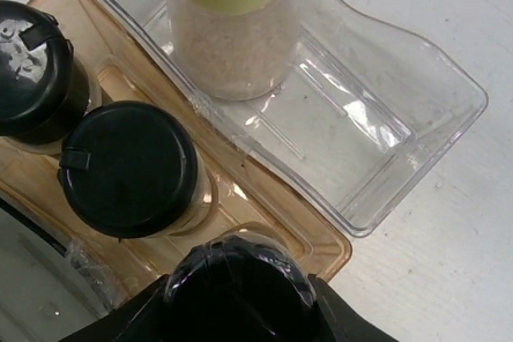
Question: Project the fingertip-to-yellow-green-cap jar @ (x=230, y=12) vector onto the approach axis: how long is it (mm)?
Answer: 81 mm.

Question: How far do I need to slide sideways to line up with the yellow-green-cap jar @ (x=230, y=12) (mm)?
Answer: Left by 5 mm.

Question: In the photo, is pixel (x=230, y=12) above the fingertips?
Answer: Yes.

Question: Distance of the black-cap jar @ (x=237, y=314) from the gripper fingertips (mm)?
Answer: 26 mm.

